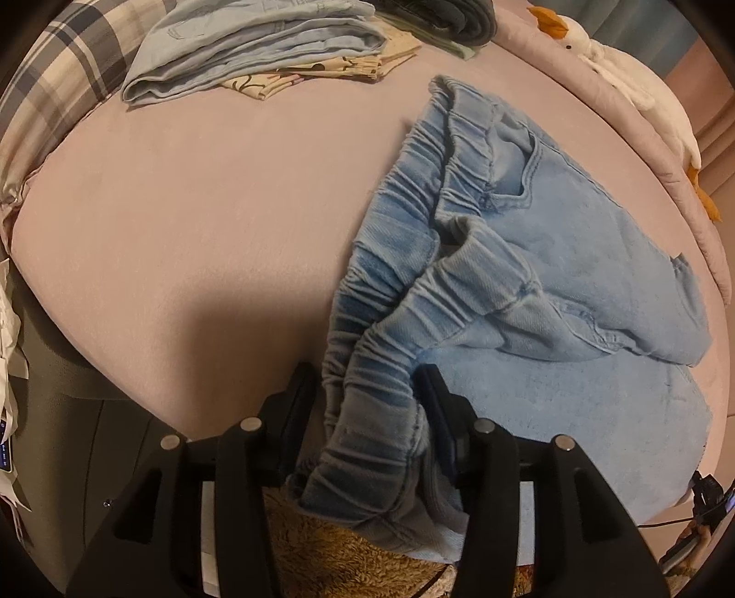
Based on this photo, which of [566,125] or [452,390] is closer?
[452,390]

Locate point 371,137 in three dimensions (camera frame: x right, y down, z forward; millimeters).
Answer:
(2, -101, 155)

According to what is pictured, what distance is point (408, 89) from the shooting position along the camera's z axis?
0.18 m

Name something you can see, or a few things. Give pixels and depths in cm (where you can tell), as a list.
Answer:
- plaid pillow (69, 69)
- white goose plush (643, 97)
- pink bed (184, 221): 11.7 cm

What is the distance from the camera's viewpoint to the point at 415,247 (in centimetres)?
10.1

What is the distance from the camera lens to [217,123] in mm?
141

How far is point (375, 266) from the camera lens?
3.87 inches

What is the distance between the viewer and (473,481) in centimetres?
6.2

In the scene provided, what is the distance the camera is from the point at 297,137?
0.14 meters

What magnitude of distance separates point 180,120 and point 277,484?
0.735ft

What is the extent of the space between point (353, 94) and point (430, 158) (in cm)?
11.2

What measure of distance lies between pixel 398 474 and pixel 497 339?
6.8 cm

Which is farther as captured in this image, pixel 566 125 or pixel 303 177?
pixel 566 125

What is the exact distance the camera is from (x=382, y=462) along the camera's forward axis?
2.80 inches

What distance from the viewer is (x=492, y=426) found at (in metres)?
0.07

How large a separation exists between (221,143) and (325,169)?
7.1cm

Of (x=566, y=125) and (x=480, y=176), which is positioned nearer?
(x=480, y=176)

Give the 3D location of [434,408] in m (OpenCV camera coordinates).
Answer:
(0.021, 0.035, 0.084)
